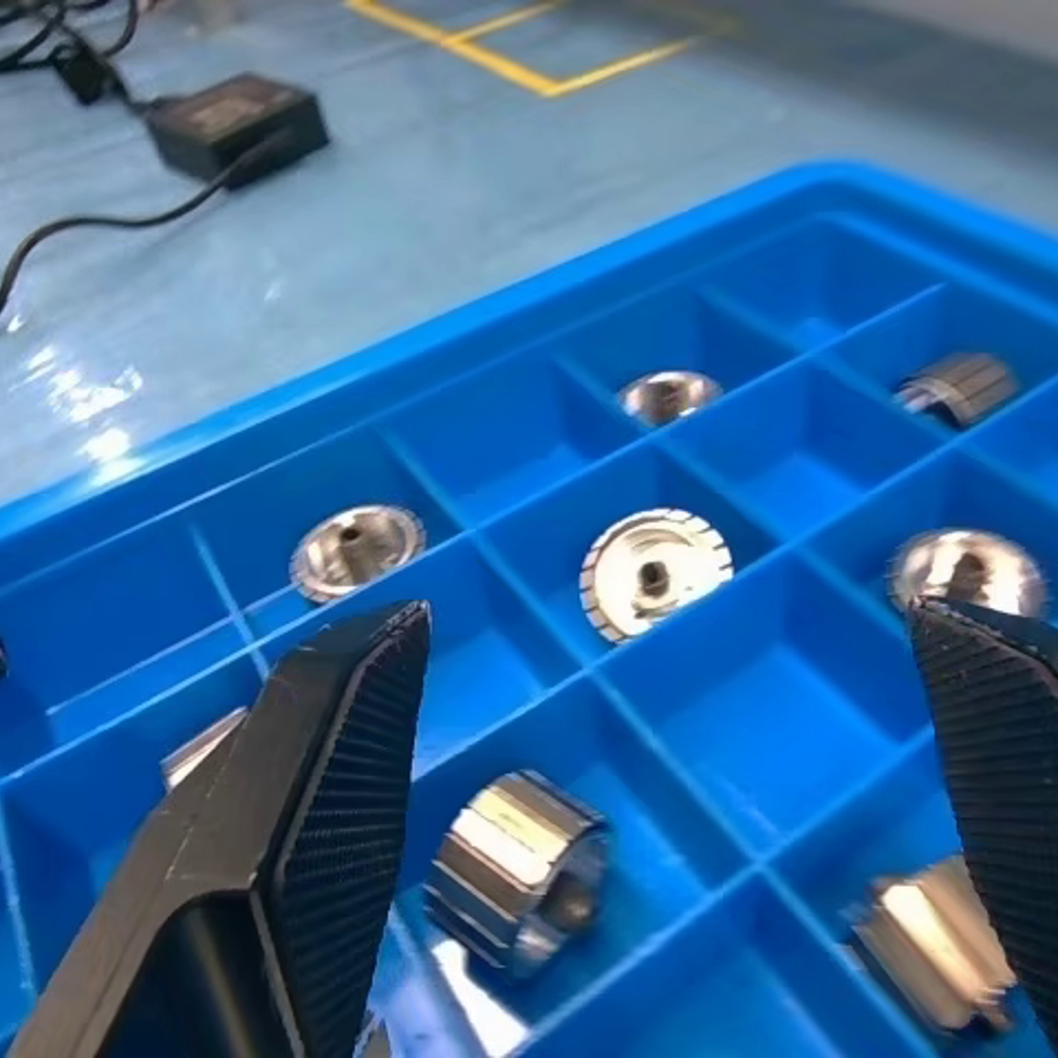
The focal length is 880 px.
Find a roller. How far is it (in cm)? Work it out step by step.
Position in the image: (519, 867)
Edges: (469, 950), (571, 801)
Size in pixels = √((571 - 469)² + (950 - 801)²) = 181 px
True size ≈ 3.3 cm
Depth = focal length · true size / size in pixels = 880 · 3.3 / 181 = 16.0 cm
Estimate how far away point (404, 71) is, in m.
0.571
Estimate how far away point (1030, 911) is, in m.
0.075
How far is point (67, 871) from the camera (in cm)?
17.6
